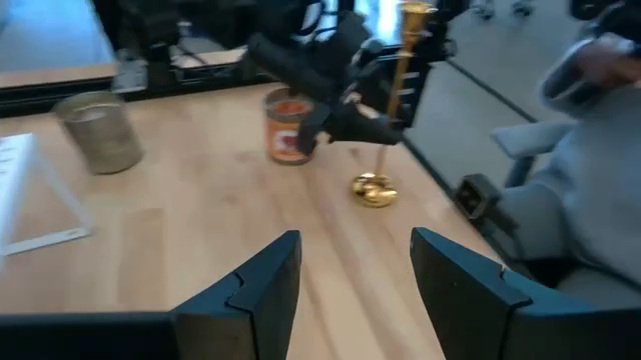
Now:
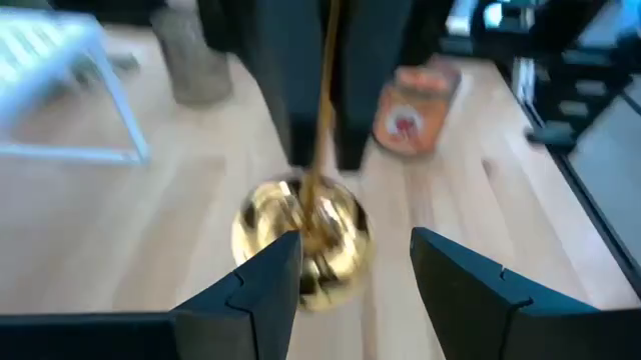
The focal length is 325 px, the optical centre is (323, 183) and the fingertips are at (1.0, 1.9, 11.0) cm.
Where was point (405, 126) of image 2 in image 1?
[290, 142]
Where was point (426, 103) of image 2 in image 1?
[299, 123]
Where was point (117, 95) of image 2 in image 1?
[54, 184]
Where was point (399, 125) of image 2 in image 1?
[285, 143]
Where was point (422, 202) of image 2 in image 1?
[317, 190]
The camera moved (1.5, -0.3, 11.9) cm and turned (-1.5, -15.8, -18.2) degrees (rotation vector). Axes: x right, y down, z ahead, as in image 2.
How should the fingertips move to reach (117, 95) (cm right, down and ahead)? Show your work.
Same point in image 1: (54, 184)
Lens distortion: small
With the camera's turn undone = (54, 184) rotated by (1.5, 15.8, 18.2) degrees = (190, 118)
Parallax in x = 190 - 117 = 73 px
Pixels from centre = 190 - 323 = -133 px
Depth = (focal length * move right - pixels from centre * move ahead) / parallax = (325 * 1.5 - (-133) * 11.9) / 73 = (487.5 - (-1582.7)) / 73 = 2070.2 / 73 = 28.4 cm
Right of the camera: about -18.2 cm
Down from the camera: about -7.8 cm
Offset = (right, down, depth) - fingertips = (-18.2, -7.8, 28.4) - (1.0, 1.9, 11.0) = (-19.2, -9.7, 17.4) cm
Is that point where the fingertips would close? no
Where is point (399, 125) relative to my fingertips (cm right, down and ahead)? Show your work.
Same point in image 1: (285, 143)
Lens distortion: small
With the camera's turn undone = (285, 143) rotated by (1.5, 15.8, 18.2) degrees = (390, 138)
Parallax in y = 138 - 125 = 13 px
Pixels from centre = 138 - 183 = -45 px
Depth = (focal length * move down - pixels from centre * move ahead) / parallax = (325 * (-0.3) - (-45) * 11.9) / 13 = (-97.5 - (-535.5)) / 13 = 438 / 13 = 33.7 cm
Right of the camera = (x - centre x) * depth / focal length = (399 - 323) * 33.7 / 325 = 7.9 cm
Down from the camera = (y - centre y) * depth / focal length = (125 - 183) * 33.7 / 325 = -6.0 cm
Offset = (right, down, depth) - fingertips = (7.9, -6.0, 33.7) - (1.0, 1.9, 11.0) = (6.9, -7.9, 22.7) cm
Is that point where the fingertips would close? no
